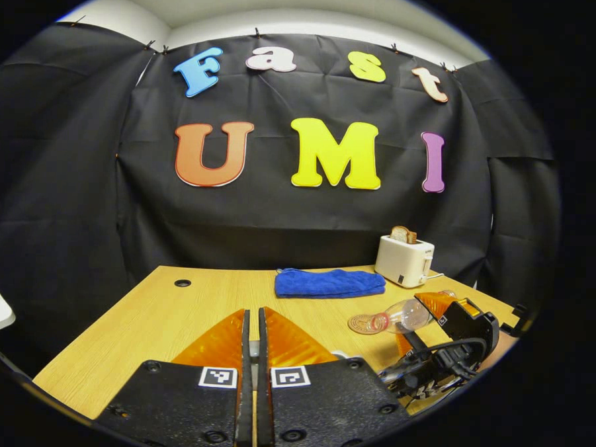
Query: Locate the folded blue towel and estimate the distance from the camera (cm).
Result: <330, 284>, 58.9 centimeters
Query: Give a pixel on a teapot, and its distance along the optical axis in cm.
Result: This image doesn't seem to have a teapot in it.
